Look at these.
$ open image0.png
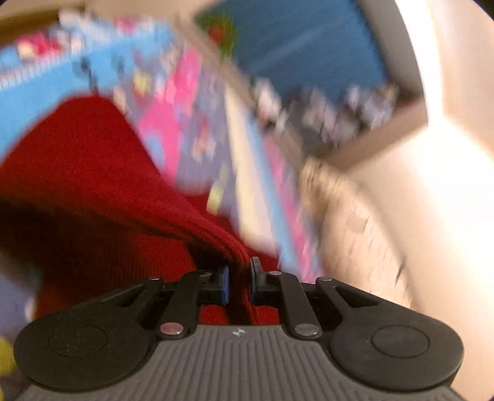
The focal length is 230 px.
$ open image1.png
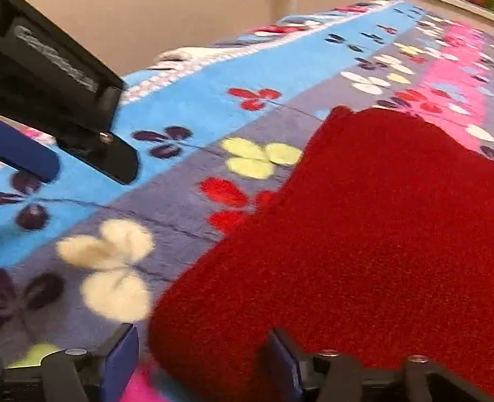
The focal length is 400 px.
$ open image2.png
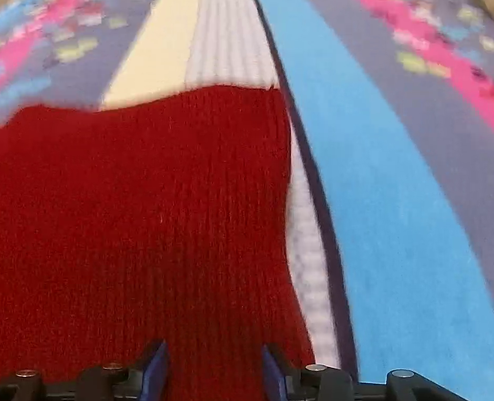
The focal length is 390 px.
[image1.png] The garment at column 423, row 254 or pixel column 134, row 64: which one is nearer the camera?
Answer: garment at column 423, row 254
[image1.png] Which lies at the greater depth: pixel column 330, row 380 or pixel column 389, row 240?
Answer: pixel column 389, row 240
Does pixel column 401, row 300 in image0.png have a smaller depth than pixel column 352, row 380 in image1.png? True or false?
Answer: false
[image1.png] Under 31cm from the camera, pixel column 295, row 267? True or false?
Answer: true
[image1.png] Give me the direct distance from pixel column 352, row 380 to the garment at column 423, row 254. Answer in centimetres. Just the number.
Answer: 14.2
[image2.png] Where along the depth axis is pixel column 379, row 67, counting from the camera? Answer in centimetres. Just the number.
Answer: 47.4
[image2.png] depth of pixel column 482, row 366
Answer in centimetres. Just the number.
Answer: 18.4
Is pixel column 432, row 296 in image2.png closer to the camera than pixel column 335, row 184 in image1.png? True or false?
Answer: true
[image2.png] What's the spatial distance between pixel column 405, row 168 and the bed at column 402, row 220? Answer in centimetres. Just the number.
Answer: 6.4
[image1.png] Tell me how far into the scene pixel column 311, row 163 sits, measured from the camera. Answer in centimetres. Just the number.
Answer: 28.0
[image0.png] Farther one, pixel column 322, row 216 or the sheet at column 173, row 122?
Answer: pixel column 322, row 216
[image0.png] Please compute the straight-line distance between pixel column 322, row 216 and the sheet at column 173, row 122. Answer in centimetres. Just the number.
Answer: 120.9
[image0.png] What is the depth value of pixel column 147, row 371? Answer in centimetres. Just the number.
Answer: 4.1
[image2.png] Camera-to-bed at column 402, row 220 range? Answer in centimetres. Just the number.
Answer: 26.6
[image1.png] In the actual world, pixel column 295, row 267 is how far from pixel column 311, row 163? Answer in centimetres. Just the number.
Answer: 10.5
